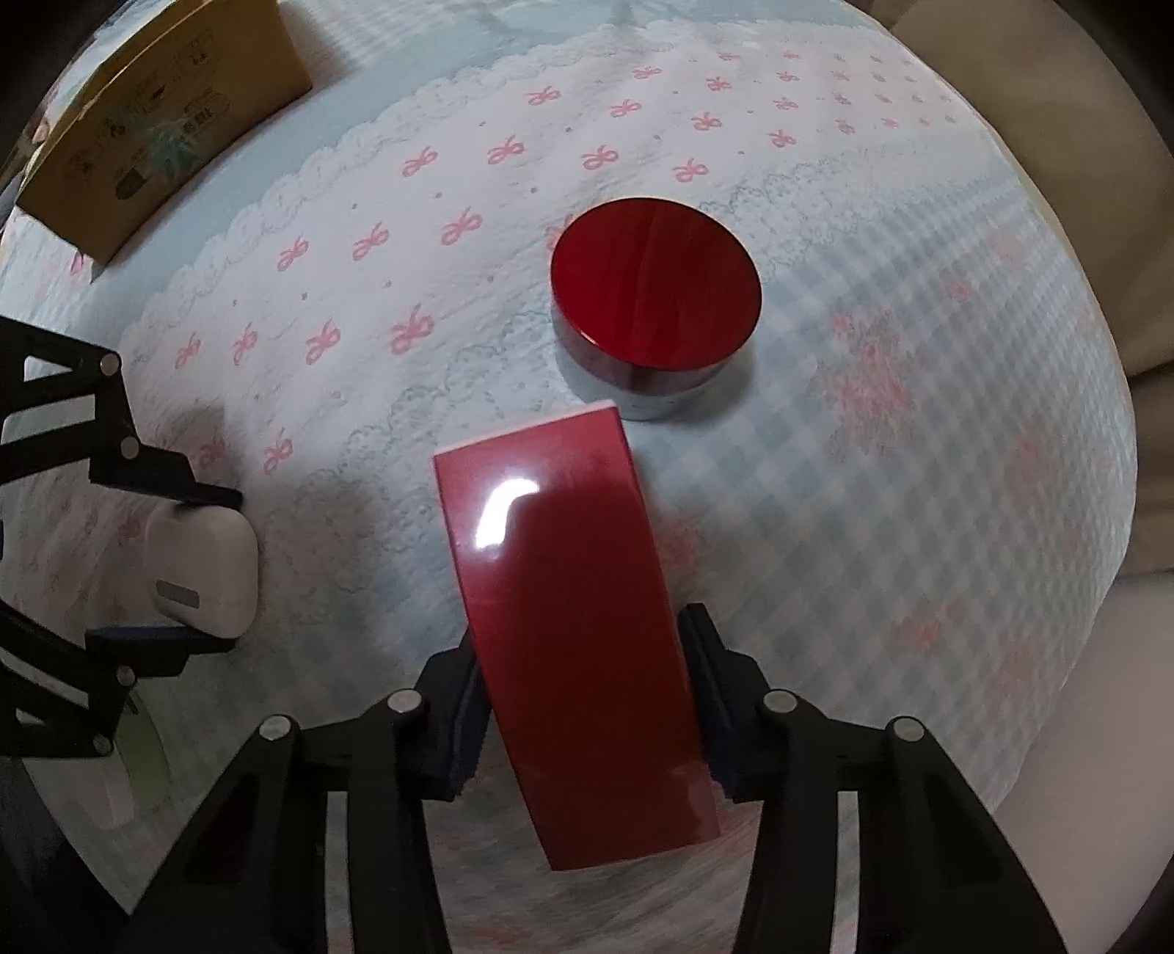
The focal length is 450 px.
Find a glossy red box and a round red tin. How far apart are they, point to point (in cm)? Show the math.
Glossy red box: at (580, 646), depth ≈ 8.2 cm
Round red tin: at (655, 294), depth ≈ 9.2 cm
Offset across the image ≈ 7.4 cm
Depth offset = 9.2 - 8.2 = 1.0 cm
Total distance = sqrt(offset across the image^2 + depth offset^2) = sqrt(7.4^2 + 1.0^2) = 7.5 cm
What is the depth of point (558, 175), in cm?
13.0
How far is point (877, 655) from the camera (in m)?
0.129
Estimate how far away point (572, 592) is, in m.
0.083
